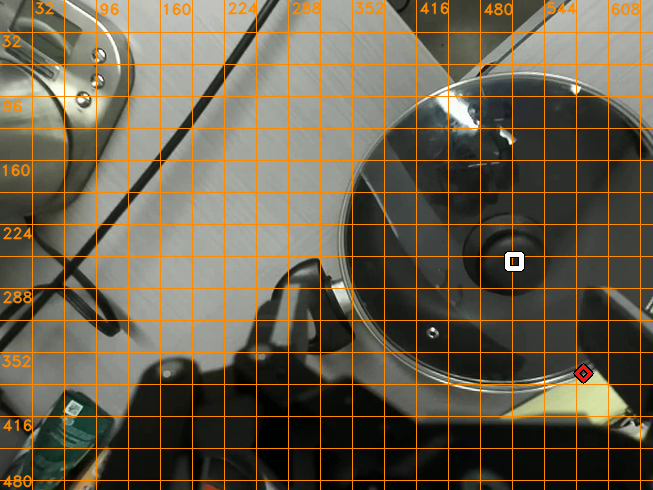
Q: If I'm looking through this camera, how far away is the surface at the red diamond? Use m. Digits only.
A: 0.403
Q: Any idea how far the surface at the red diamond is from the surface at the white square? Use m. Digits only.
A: 0.141
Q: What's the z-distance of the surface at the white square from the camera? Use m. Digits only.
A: 0.338
